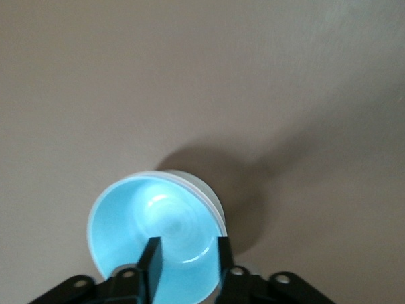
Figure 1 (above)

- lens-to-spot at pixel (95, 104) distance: 249 millimetres
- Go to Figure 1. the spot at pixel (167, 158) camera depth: 244 millimetres
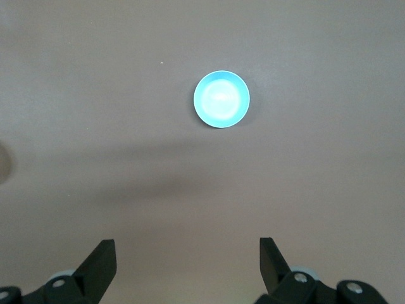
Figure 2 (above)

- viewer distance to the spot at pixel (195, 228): 623 millimetres
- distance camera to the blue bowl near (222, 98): 563 millimetres
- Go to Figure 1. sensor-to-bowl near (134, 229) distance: 233 millimetres
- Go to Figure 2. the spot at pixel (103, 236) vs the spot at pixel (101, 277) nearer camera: the spot at pixel (101, 277)
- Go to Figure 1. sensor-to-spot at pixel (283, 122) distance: 215 millimetres
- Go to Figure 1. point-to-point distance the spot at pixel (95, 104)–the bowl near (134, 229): 124 millimetres
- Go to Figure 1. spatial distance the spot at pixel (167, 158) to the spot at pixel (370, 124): 171 millimetres
